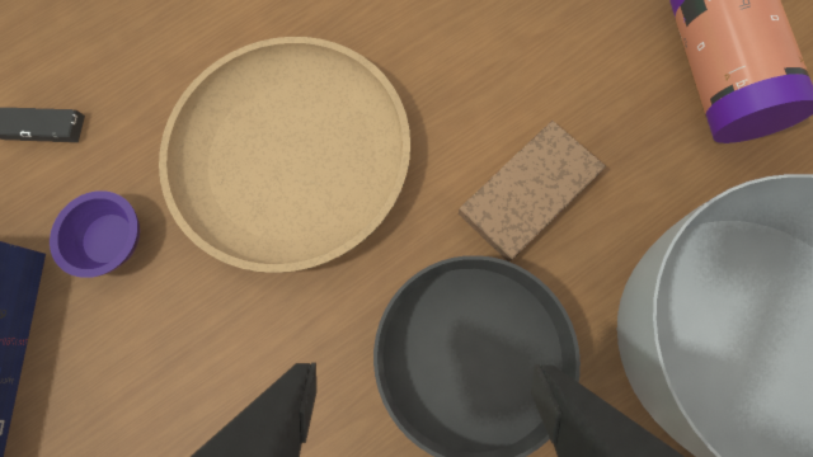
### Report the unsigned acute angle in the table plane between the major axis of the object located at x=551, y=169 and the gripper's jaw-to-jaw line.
44°

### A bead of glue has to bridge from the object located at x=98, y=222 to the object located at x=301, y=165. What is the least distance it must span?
19 mm

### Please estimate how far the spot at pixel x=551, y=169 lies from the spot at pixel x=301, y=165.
148 mm

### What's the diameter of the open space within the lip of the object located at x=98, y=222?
42 mm

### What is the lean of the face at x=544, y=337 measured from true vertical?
90°

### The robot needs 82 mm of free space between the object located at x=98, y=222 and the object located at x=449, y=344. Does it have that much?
Yep

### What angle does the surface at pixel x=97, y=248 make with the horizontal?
0°

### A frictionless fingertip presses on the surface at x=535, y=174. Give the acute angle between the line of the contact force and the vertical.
0°

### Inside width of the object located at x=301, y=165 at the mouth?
139 mm

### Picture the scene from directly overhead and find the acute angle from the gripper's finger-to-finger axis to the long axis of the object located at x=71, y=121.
3°

